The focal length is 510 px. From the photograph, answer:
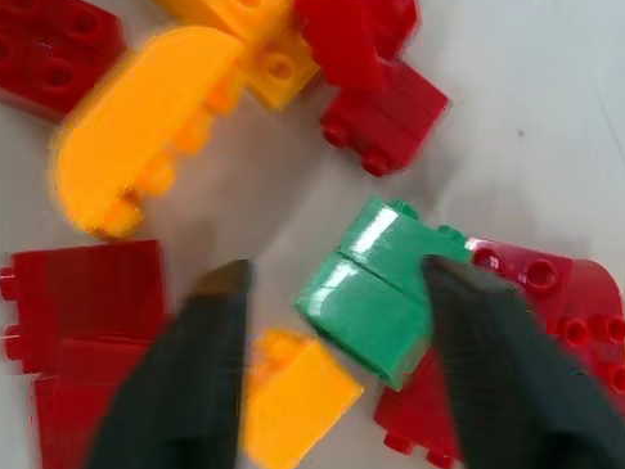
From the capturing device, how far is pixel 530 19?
17.3cm

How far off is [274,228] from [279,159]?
2.0cm

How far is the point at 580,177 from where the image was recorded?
0.563ft

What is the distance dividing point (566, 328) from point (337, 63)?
95 mm

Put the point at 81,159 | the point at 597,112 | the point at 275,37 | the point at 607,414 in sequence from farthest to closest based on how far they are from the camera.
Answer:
the point at 597,112, the point at 275,37, the point at 81,159, the point at 607,414

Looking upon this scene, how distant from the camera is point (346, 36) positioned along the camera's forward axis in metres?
0.126

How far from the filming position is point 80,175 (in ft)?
0.356

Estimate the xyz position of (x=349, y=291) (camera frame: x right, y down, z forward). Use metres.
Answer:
(0.009, 0.014, 0.125)

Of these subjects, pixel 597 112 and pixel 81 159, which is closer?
pixel 81 159

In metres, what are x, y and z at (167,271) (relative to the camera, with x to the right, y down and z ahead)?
(-0.040, 0.010, 0.141)

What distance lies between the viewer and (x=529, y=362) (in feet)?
0.216

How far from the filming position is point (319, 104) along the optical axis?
154 millimetres

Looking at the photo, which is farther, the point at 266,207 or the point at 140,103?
the point at 266,207

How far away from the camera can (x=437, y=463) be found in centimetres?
13.9

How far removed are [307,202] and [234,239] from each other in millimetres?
24

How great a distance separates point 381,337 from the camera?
0.122 meters

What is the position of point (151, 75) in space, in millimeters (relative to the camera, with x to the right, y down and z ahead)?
(-36, -36, 113)

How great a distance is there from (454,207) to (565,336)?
0.162 feet

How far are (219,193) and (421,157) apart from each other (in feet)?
0.210

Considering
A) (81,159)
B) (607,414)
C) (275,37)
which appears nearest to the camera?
(607,414)

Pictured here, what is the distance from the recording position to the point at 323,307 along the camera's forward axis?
124 mm

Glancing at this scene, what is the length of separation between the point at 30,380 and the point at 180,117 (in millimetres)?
80

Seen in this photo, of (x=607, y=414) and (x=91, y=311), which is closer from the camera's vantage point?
(x=607, y=414)
